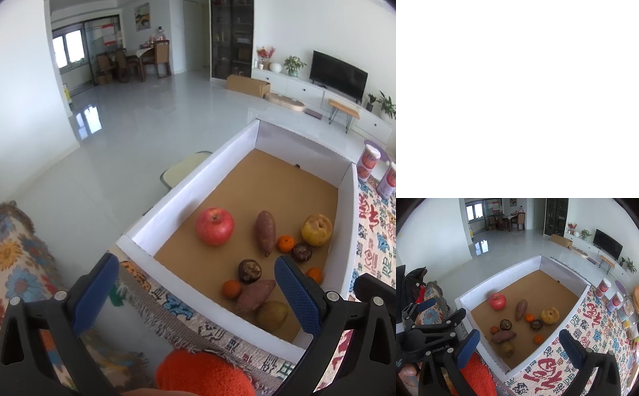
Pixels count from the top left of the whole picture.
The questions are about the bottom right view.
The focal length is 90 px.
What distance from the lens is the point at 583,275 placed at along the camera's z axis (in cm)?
139.9

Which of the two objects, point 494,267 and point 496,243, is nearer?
point 494,267

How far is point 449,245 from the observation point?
1089 mm

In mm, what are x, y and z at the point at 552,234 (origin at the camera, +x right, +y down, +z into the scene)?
(1041, -2096, 2161)

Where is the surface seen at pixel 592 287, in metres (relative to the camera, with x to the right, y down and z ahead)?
(0.476, -0.100, 0.463)

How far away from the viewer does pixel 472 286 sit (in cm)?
122.0

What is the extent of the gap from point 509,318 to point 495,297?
0.09 m

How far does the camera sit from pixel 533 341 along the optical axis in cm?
30.3

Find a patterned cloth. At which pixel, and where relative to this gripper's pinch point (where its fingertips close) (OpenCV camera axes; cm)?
(593, 322), offset (35.0, 5.9, 20.1)

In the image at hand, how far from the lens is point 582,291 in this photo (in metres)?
0.37

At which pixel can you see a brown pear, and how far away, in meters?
(507,349), 0.253 meters

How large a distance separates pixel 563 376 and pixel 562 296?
13.74 inches

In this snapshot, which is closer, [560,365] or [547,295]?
[560,365]

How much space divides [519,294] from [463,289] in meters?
1.12

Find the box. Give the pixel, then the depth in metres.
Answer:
[493,284], 0.374 metres

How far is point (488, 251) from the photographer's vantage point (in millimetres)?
1897

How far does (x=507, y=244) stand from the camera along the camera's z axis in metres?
2.12

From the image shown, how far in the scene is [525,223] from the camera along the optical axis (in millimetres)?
2967

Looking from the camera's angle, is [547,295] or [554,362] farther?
[547,295]

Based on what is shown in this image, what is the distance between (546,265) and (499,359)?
19.11 inches
